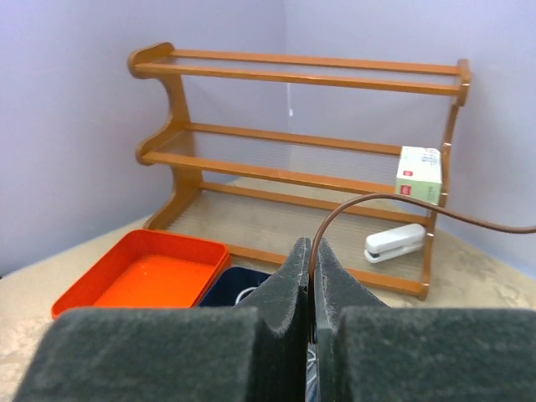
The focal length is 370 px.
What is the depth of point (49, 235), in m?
0.66
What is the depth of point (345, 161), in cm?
61.7
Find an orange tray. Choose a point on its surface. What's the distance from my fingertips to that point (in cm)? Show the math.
Where the fingertips would meet: pixel (311, 244), depth ≈ 15.0 cm
Orange tray: pixel (158, 270), depth ≈ 60.0 cm
Ahead = object depth − fingertip depth = 60.0 − 15.0 = 45.0 cm
Right of the fingertips ≈ -25.7 cm
Down from the fingertips ≈ 8.9 cm
Straight-line distance = √(ahead² + right² + down²) = √(45.0² + (-25.7)² + 8.9²) = 52.6 cm
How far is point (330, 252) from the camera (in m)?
0.12
